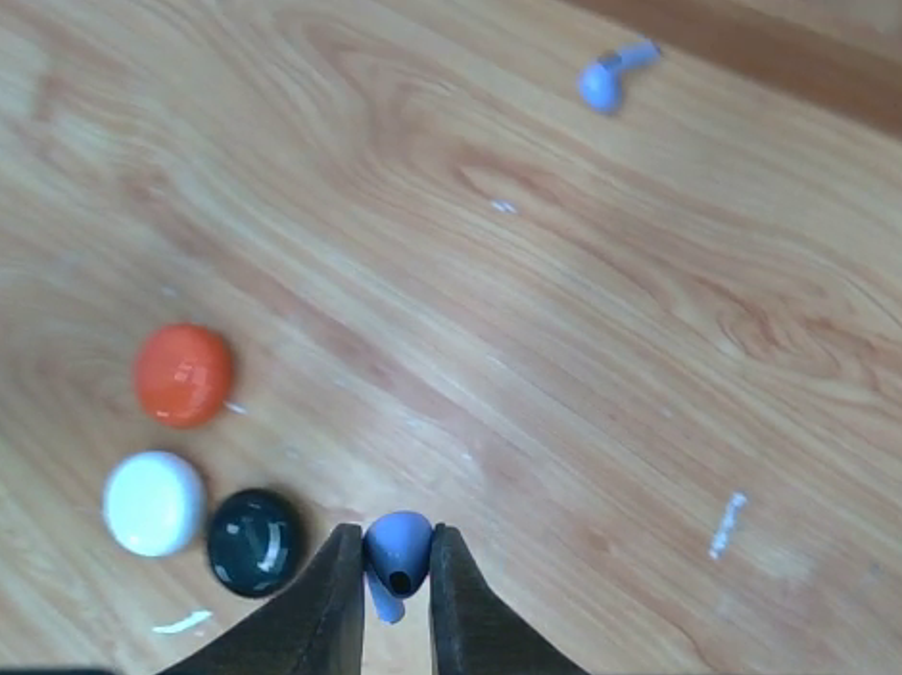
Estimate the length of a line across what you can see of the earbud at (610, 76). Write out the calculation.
Physical span: about 2.8 cm
Endpoints: (590, 103), (636, 44)
Apparent span = sqrt((636 - 590)^2 + (103 - 44)^2) = 75 px
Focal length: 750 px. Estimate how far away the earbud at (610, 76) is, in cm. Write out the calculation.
Depth = focal length * physical span / apparent span = 750 * 2.8 / 75 = 28.0 cm
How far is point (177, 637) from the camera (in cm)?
35.8
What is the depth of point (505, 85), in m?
0.311
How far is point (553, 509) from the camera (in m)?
0.300
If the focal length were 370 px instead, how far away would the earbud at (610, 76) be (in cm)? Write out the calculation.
Depth = focal length * physical span / apparent span = 370 * 2.8 / 75 = 13.8 cm
